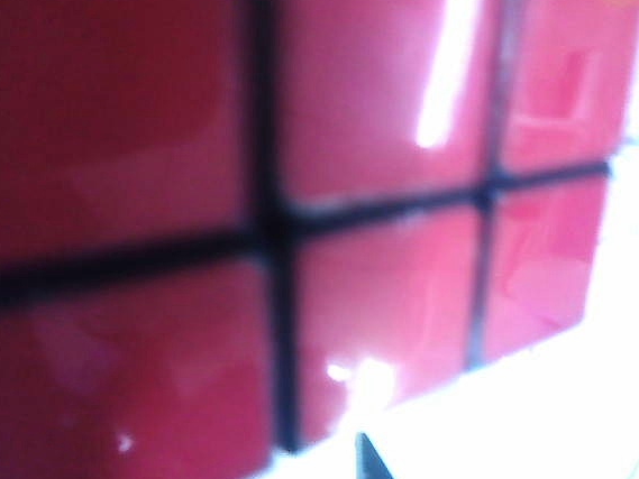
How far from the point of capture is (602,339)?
0.518 ft

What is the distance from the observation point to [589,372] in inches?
6.31

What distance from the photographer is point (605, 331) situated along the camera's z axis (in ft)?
0.515

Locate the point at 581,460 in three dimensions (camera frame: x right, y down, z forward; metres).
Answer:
(0.090, 0.076, 0.176)

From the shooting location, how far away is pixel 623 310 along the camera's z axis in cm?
15.8

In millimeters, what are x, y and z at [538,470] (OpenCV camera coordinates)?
(70, 74, 164)

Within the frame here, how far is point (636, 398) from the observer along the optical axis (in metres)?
0.183

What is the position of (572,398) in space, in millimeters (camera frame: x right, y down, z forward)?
(79, 50, 160)

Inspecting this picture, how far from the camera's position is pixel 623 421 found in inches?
7.22

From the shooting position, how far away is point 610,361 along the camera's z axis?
165mm

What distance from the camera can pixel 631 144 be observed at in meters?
0.134

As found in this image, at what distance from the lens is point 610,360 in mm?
164
